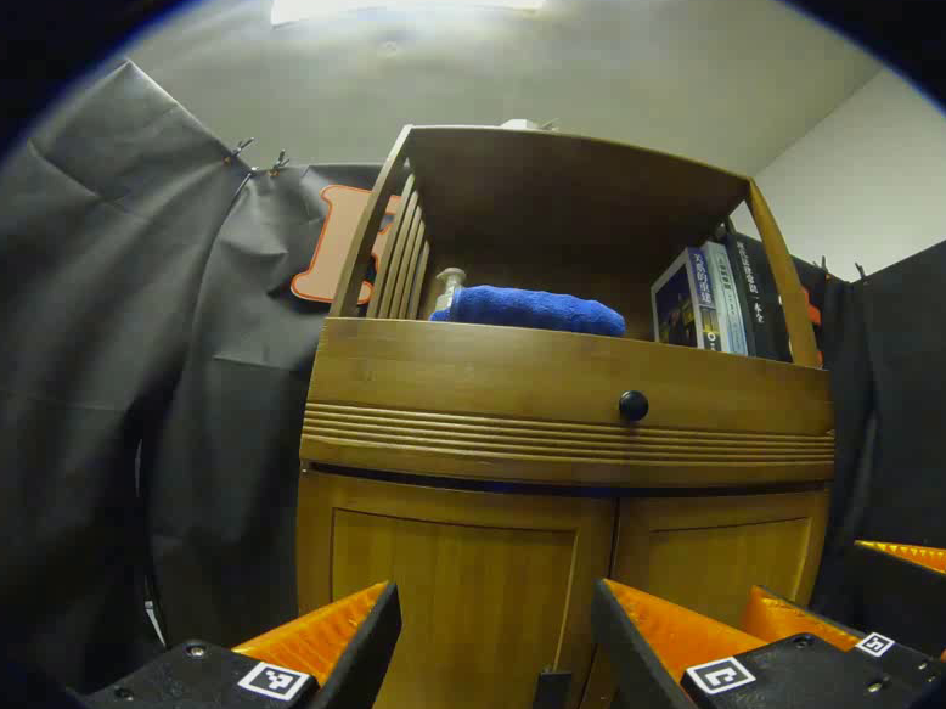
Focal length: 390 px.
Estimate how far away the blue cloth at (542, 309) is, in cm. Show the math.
Real span: about 16.8 cm
Endpoints: (453, 302), (621, 317)
Span in the image = sqrt((621 - 453)^2 + (317 - 302)^2) = 169 px
Distance from the camera = focal length * real span / span in the image = 390 * 16.8 / 169 = 38.8 cm
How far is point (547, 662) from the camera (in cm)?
28.4
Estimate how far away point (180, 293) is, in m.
0.519
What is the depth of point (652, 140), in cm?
103.3
